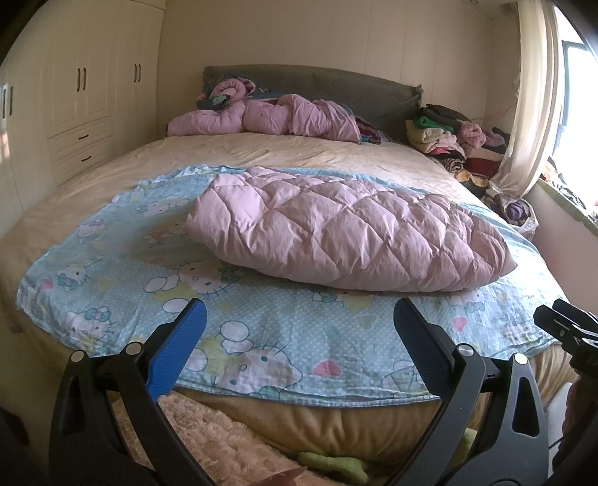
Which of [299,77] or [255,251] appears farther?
[299,77]

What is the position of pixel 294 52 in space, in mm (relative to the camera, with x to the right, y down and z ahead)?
(-36, -1769, 1659)

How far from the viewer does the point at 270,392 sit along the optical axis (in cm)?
19.0

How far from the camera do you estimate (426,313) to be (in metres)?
0.284

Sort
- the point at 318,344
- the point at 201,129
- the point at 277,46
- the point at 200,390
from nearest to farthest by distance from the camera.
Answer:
1. the point at 200,390
2. the point at 318,344
3. the point at 201,129
4. the point at 277,46

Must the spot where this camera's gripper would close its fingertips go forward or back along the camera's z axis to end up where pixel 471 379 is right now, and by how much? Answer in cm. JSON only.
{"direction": "back", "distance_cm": 8.3}

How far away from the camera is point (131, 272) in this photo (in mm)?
282

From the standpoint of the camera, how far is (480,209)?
2.245ft

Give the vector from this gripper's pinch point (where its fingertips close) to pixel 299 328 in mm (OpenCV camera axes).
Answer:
(1, 73, 128)

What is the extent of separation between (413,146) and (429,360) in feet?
6.813

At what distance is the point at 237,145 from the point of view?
3.465 ft

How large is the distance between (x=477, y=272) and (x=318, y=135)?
131.6cm

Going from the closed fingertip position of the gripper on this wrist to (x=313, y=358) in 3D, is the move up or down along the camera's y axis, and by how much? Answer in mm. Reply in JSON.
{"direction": "down", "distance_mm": 97}

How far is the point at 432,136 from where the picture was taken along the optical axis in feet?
4.724

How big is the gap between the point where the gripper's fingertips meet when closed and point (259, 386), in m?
0.136

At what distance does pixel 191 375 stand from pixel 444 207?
49.7 centimetres

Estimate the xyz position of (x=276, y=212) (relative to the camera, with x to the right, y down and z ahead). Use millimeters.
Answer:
(-28, -33, 296)

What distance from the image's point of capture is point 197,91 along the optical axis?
1.876 m

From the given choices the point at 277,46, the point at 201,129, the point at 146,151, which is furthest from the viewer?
the point at 277,46

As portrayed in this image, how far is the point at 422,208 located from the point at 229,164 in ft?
2.193

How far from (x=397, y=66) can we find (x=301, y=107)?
52.16 inches

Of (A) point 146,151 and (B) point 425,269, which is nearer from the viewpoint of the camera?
(B) point 425,269

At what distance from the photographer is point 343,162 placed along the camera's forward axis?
90.6 cm

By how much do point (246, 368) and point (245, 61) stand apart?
2442 millimetres

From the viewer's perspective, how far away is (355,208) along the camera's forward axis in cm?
31.5

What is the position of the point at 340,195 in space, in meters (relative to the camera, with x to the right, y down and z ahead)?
(0.063, -0.063, 0.333)

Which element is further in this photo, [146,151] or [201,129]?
[201,129]
